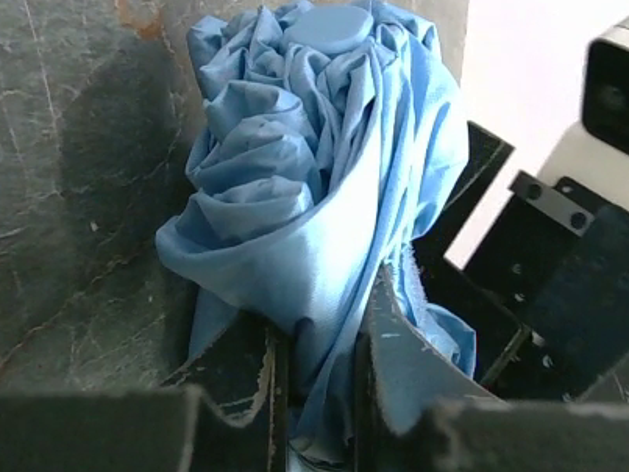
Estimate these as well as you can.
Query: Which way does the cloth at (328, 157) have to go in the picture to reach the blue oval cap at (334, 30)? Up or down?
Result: up
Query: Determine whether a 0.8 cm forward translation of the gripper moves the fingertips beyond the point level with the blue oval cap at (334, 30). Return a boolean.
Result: false
